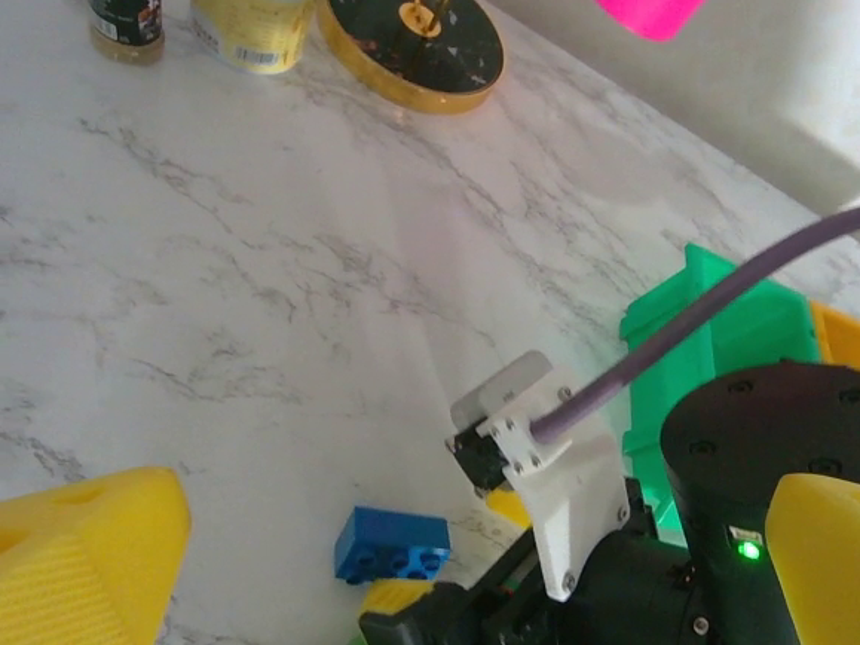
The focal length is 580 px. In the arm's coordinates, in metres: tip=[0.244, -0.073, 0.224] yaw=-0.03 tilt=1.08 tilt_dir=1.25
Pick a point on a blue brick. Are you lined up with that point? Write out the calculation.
Blue brick: at (391, 544)
Going straight down, the gripper lands at: (254, 580)
Error right in the picture ≈ 0.055 m
Error up in the picture ≈ 0.017 m
Picture right, in the arm's axes = (cos(yaw), sin(yaw)) = (cos(-0.03), sin(-0.03)) = (1.000, -0.030)
Picture up, in the arm's axes = (-sin(yaw), cos(yaw)) = (0.030, 1.000)
Move = error right × picture right + error up × picture up = 0.055 × (1.000, -0.030) + 0.017 × (0.030, 1.000) = (0.056, 0.015) m
New position = tip + move = (0.244, -0.073) + (0.056, 0.015) = (0.300, -0.058) m
Distance to move = √(0.056² + 0.015²) = 0.058 m
Lined up (within 0.02 m)? 0.058 ≥ 0.02, so no
